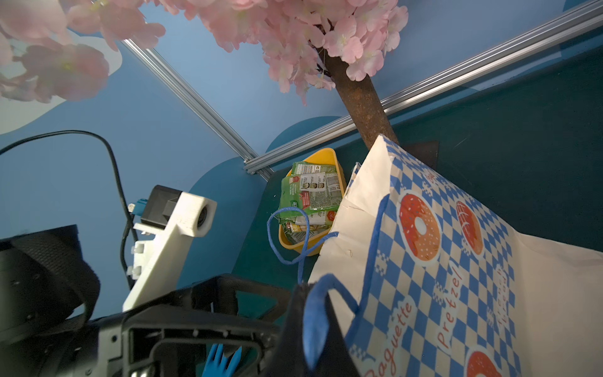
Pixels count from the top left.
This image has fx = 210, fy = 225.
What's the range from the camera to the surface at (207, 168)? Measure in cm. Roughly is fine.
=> 66
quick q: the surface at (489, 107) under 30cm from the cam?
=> Nope
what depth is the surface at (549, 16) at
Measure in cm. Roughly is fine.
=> 35
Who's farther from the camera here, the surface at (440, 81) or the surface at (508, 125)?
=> surface at (440, 81)
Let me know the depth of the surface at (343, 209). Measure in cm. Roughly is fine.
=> 17
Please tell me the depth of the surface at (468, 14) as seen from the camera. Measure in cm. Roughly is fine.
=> 38
